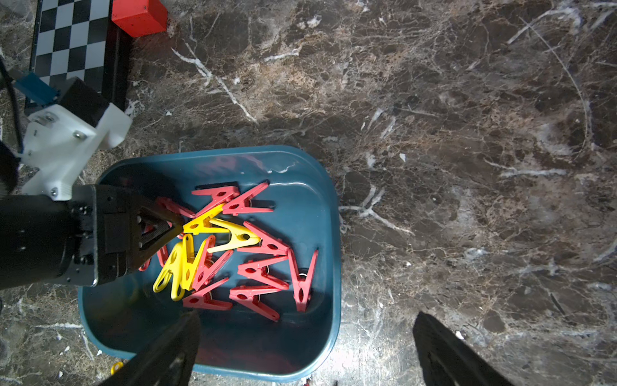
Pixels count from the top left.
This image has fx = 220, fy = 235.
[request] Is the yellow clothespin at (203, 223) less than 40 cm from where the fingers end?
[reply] yes
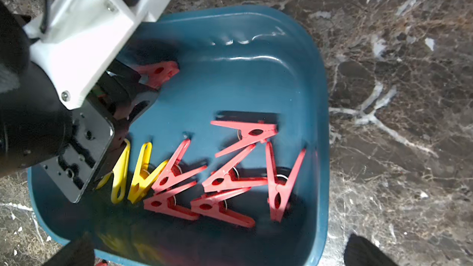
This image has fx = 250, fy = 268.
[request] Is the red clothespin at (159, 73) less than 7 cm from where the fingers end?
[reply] no
